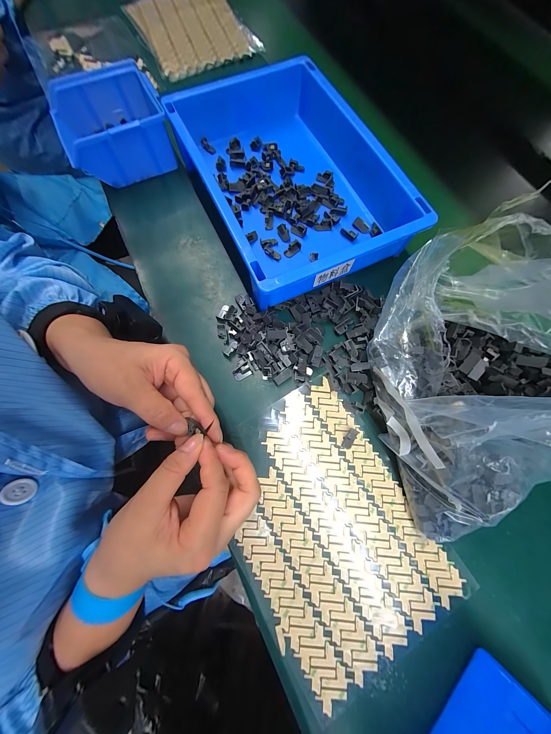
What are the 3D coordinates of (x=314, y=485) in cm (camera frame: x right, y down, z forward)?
(4.0, 12.2, 24.2)

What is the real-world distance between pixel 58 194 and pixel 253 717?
3.545ft

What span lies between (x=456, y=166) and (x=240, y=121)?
64.8 cm

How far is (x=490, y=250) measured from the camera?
193 mm

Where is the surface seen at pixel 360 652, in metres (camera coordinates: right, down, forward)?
(0.075, 0.254, 0.209)

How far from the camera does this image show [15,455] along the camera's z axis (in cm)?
16.1

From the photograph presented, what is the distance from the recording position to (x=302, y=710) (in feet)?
0.64

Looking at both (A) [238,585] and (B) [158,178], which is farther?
(A) [238,585]

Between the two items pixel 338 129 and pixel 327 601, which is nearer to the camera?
pixel 327 601

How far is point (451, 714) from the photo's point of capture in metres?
0.19

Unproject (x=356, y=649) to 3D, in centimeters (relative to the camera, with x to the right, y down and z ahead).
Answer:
(7.2, 25.2, 20.9)

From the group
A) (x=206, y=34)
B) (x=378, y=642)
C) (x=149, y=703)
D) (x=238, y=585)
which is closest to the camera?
(x=378, y=642)

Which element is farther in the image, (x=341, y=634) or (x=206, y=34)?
(x=206, y=34)

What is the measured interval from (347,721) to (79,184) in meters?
0.95

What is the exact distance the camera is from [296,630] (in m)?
0.21

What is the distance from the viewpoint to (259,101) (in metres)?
0.33

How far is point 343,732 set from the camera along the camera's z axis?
195 mm

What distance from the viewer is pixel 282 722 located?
38.8cm

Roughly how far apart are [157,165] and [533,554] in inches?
25.15

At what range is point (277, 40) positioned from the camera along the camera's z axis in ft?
1.80

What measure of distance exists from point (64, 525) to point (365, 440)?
27.0 centimetres

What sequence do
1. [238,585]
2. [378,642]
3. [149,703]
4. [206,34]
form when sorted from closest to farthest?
[378,642], [149,703], [206,34], [238,585]

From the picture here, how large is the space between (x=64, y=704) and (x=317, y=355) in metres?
0.30
